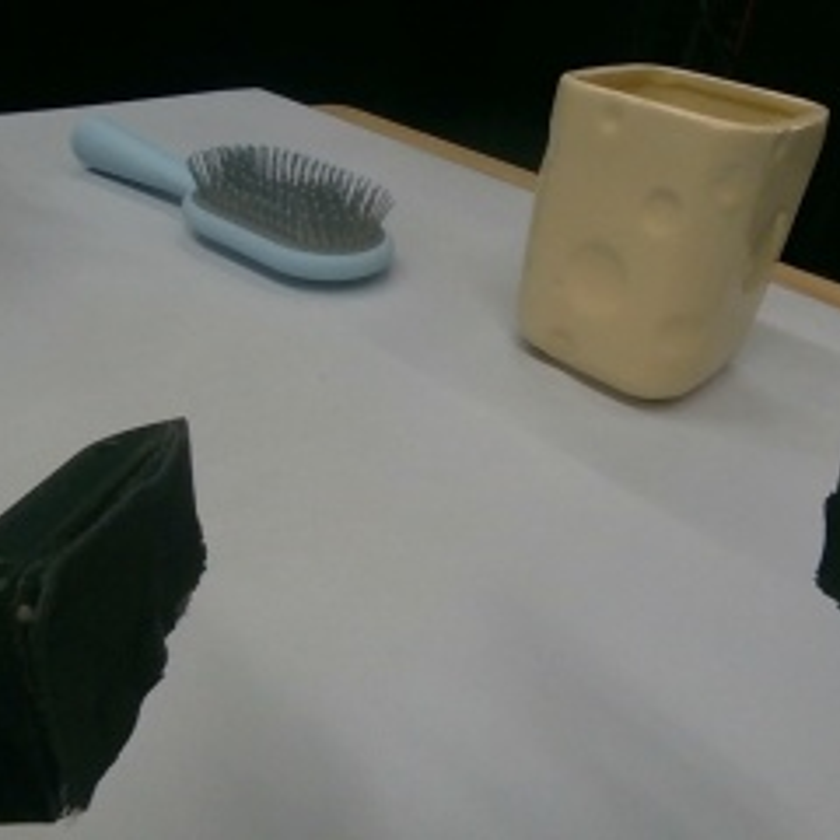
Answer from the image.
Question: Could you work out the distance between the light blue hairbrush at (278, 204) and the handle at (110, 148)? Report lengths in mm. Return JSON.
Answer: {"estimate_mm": 137}

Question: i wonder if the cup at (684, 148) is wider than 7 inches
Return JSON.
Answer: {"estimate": false}

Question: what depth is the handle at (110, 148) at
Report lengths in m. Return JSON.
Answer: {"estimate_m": 0.433}

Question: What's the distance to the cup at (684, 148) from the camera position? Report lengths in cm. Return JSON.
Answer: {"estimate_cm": 24.8}

